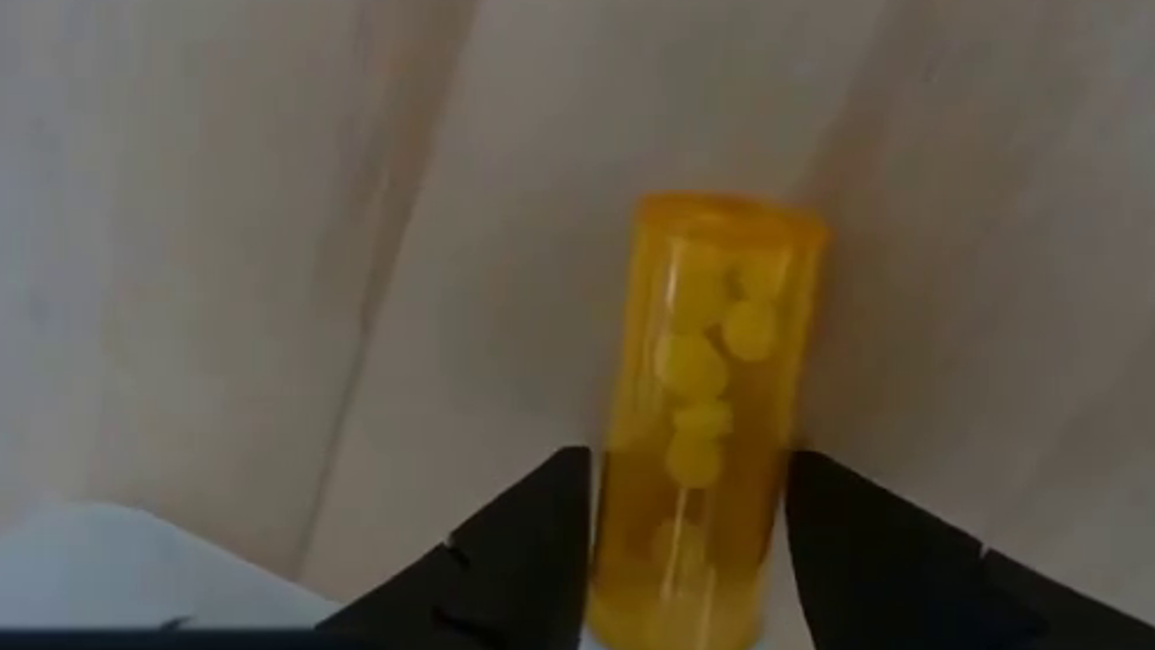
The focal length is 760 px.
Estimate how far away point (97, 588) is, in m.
0.137
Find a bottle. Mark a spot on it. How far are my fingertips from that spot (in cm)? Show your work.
Where the fingertips would meet: pixel (699, 488), depth ≈ 11.0 cm
Bottle: pixel (700, 431), depth ≈ 9.0 cm
Forward = object depth − fingertip depth = 9.0 − 11.0 = -2.0 cm
Right of the fingertips ≈ -0.2 cm
Down from the fingertips ≈ -1.0 cm
Straight-line distance = √(forward² + right² + down²) = √((-2.0)² + (-0.2)² + (-1.0)²) = 2.2 cm
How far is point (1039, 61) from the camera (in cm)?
8.4
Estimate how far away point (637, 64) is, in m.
0.091
